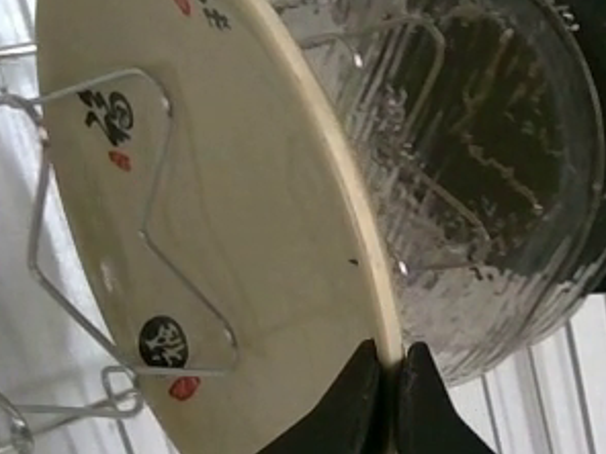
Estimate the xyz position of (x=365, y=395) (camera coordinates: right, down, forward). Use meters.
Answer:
(0.009, 0.024, 0.113)

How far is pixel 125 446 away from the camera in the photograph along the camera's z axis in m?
0.290

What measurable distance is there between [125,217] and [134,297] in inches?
0.89

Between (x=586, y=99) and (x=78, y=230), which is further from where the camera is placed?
(x=78, y=230)

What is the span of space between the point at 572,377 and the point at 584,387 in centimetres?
1.2

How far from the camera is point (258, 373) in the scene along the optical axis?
0.193 meters

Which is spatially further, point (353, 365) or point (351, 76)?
point (351, 76)

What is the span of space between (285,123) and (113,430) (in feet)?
0.570

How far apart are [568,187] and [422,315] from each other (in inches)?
2.15

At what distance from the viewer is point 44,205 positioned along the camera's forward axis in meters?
0.272

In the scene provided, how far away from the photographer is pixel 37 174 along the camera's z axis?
0.274m

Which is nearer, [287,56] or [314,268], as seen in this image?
[287,56]

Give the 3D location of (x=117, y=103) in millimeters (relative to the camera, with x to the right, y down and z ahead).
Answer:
(-43, -29, 203)

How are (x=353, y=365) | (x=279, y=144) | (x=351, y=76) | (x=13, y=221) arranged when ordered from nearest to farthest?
(x=353, y=365) < (x=279, y=144) < (x=351, y=76) < (x=13, y=221)

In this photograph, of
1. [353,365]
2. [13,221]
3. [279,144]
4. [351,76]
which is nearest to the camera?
[353,365]

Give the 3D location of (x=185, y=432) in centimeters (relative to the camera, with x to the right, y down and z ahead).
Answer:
(-3.1, 5.6, 22.0)

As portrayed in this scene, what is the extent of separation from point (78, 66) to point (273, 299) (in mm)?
78

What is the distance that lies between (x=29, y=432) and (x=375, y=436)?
0.206 m

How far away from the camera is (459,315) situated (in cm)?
22.7

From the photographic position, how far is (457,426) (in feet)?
0.323

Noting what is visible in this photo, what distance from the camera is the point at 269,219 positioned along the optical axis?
0.563 feet

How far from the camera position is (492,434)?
0.380 meters

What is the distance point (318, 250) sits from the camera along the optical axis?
0.160m
